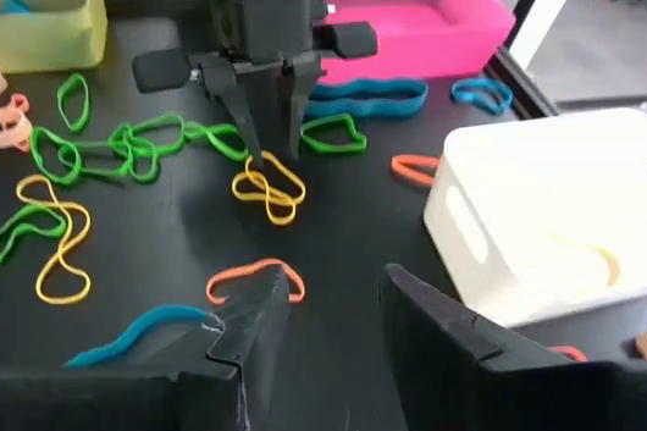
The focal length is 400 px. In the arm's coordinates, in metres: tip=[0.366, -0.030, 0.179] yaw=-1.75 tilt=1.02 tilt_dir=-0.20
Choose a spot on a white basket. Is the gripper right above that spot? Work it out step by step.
White basket: at (559, 208)
Where the gripper would land: (308, 421)
Error right in the image ≈ 0.230 m
Error up in the image ≈ 0.173 m
Image right, in the arm's axes = (cos(yaw), sin(yaw)) = (cos(-1.75), sin(-1.75)) = (-0.178, -0.984)
Image up, in the arm's axes = (-sin(yaw), cos(yaw)) = (0.984, -0.178)
Move = error right · image right + error up · image up = 0.230 · (-0.178, -0.984) + 0.173 · (0.984, -0.178) = (0.129, -0.257) m
Target = tip + move = (0.366, -0.030) + (0.129, -0.257) = (0.495, -0.287) m
Distance to move = √(0.129² + (-0.257)²) = 0.288 m
Lined up (within 0.02 m)? 0.288 ≥ 0.02, so no
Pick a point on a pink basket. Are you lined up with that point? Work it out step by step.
Pink basket: at (425, 38)
Where the gripper would land: (308, 421)
Error right in the image ≈ 0.128 m
Error up in the image ≈ 0.361 m
Image right, in the arm's axes = (cos(yaw), sin(yaw)) = (cos(-1.75), sin(-1.75)) = (-0.178, -0.984)
Image up, in the arm's axes = (-sin(yaw), cos(yaw)) = (0.984, -0.178)
Move = error right · image right + error up · image up = 0.128 · (-0.178, -0.984) + 0.361 · (0.984, -0.178) = (0.332, -0.190) m
Target = tip + move = (0.366, -0.030) + (0.332, -0.190) = (0.698, -0.220) m
Distance to move = √(0.332² + (-0.190)²) = 0.383 m
Lined up (within 0.02 m)? 0.383 ≥ 0.02, so no
